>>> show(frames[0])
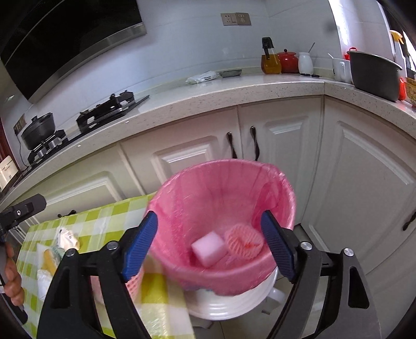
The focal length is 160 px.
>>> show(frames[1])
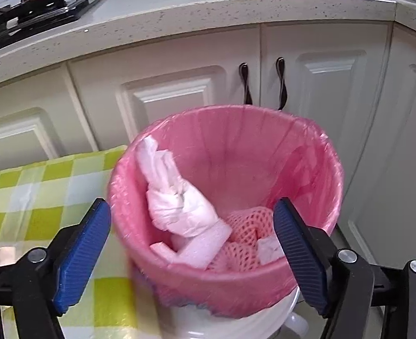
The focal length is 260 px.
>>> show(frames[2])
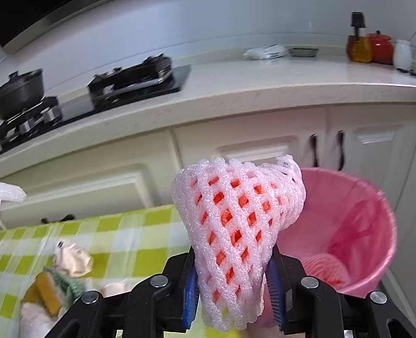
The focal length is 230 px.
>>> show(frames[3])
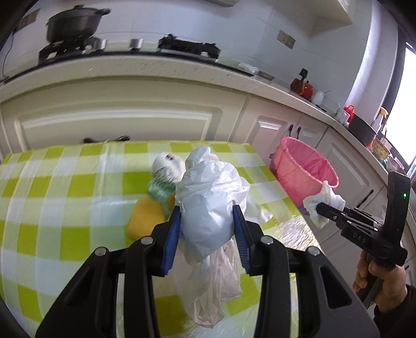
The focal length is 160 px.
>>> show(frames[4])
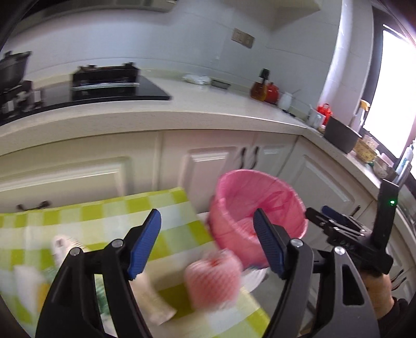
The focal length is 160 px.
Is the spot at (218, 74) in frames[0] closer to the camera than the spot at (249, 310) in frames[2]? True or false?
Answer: False
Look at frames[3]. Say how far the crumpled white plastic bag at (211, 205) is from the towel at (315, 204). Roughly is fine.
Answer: ~8 inches
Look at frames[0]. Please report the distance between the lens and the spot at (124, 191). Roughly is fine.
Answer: ~16 inches
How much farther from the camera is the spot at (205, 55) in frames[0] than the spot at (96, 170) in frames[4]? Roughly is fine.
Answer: 17 inches
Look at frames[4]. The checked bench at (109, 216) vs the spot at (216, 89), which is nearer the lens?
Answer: The checked bench at (109, 216)
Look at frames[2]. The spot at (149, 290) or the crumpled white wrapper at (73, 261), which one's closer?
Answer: The spot at (149, 290)
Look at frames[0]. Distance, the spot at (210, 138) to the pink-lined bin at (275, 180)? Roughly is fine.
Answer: ~8 inches
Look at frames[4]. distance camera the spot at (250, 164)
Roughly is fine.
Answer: ~22 inches
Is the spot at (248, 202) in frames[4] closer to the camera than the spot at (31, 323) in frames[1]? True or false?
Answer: False
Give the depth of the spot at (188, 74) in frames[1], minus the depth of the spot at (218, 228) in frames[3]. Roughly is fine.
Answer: 11 inches
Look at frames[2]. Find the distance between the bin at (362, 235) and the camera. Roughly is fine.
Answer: ~12 inches
